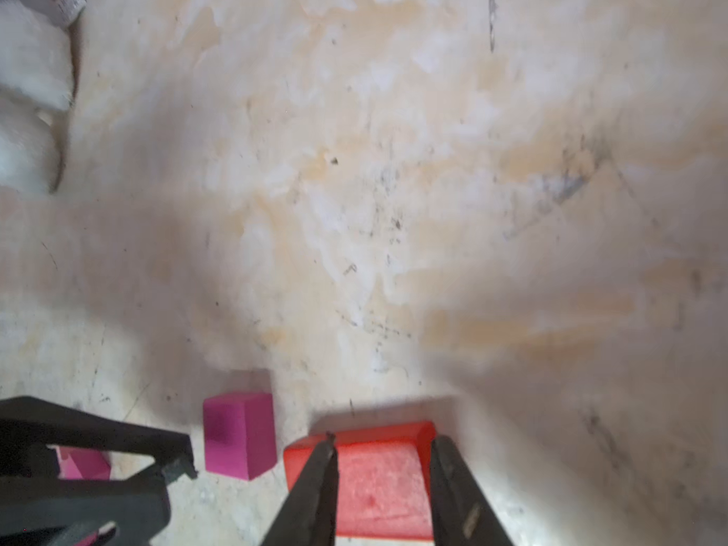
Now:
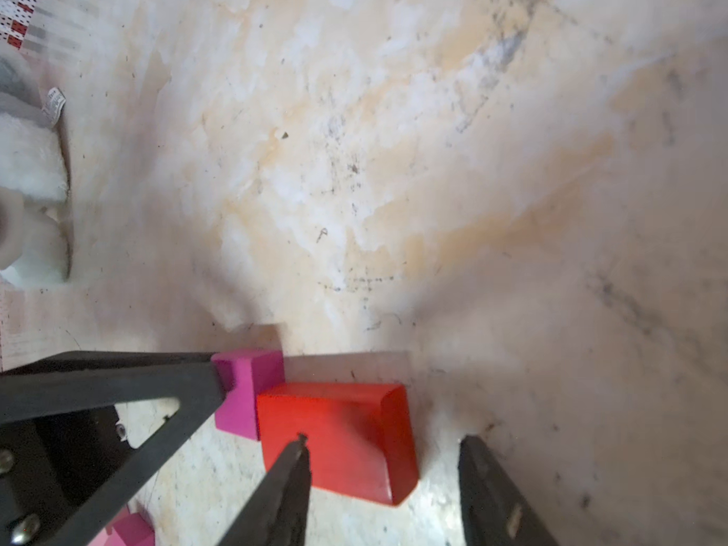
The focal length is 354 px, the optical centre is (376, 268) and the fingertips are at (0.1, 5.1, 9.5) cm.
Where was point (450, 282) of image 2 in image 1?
[462, 361]
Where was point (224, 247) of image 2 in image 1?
[245, 237]
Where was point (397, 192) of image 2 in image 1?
[433, 263]
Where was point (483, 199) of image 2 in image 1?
[511, 304]
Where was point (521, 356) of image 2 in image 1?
[507, 445]
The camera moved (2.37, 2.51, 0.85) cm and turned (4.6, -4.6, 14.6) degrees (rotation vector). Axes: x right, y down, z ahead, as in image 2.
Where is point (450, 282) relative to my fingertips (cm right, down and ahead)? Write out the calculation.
Same point in image 1: (462, 361)
Lens distortion: small
Corrected for the turn = (462, 361) rotated by (-4.6, 4.6, -14.6) degrees = (520, 365)
Shift in y = 365 - 282 = 83 px
Pixels from centre = 365 - 268 = 97 px
Depth = (focal length × move down - pixels from centre × move ahead) / shift = (354 × 2.51 - 97 × 0.85) / 83 = (888.54 - 82.45) / 83 = 806.09 / 83 = 9.7 cm
Right of the camera = (x - centre x) × depth / focal length = (450 - 376) × 9.7 / 354 = 2.0 cm
Down from the camera = (y - centre y) × depth / focal length = (282 - 268) × 9.7 / 354 = 0.4 cm
From the fingertips = (right, down, depth) - fingertips = (2.0, 0.4, 9.7) - (0.1, 5.1, 9.5) = (1.9, -4.7, 0.2) cm
Between the fingers? no
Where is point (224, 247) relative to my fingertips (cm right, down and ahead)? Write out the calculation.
Same point in image 1: (245, 237)
Lens distortion: small
Corrected for the turn = (245, 237) rotated by (-4.6, 4.6, -14.6) degrees = (276, 295)
Shift in x = 276 - 224 = 52 px
Pixels from centre = 276 - 376 = -100 px
Depth = (focal length × move right - pixels from centre × move ahead) / shift = (354 × 2.37 - (-100) × 0.85) / 52 = (838.98 - (-85)) / 52 = 923.98 / 52 = 17.8 cm
Right of the camera = (x - centre x) × depth / focal length = (224 - 376) × 17.8 / 354 = -7.6 cm
Down from the camera = (y - centre y) × depth / focal length = (247 - 268) × 17.8 / 354 = -1.1 cm
From the fingertips = (right, down, depth) - fingertips = (-7.6, -1.1, 17.8) - (0.1, 5.1, 9.5) = (-7.7, -6.2, 8.3) cm
Between the fingers? no
